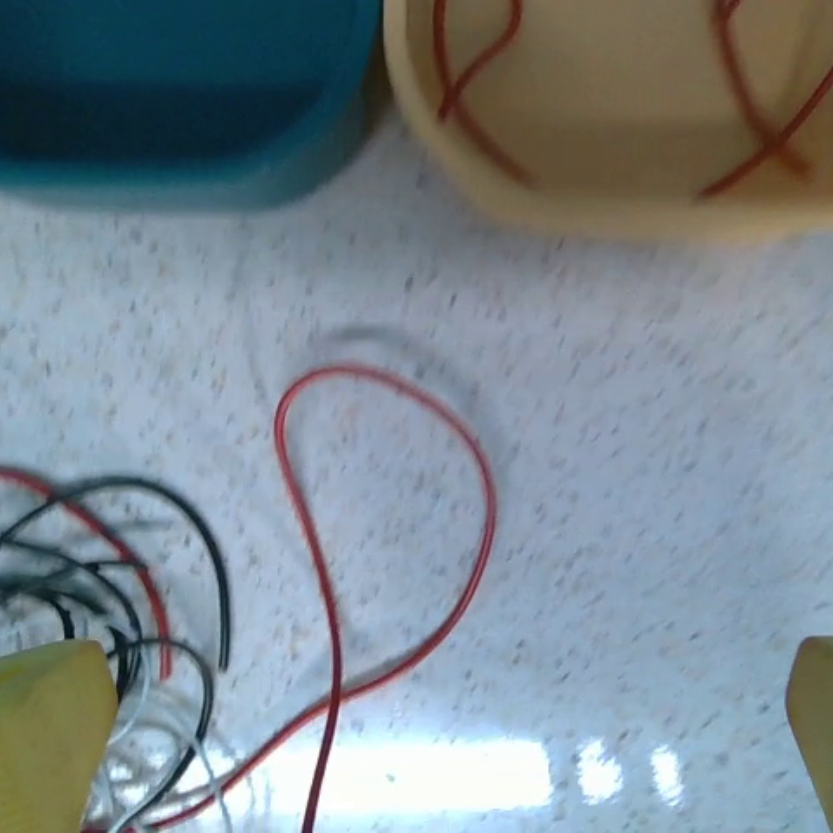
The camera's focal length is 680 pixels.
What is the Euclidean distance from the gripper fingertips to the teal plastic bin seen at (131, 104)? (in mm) Around 231 mm, I'd say.
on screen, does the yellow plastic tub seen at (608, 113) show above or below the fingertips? The yellow plastic tub seen at (608, 113) appears above the fingertips in the frame.
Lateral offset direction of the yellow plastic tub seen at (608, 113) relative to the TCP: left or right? Right, I think.
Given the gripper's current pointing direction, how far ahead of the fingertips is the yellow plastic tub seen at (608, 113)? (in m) About 0.186 m along the axis.
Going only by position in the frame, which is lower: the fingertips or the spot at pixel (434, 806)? In the frame, the spot at pixel (434, 806) appears lower than the fingertips.
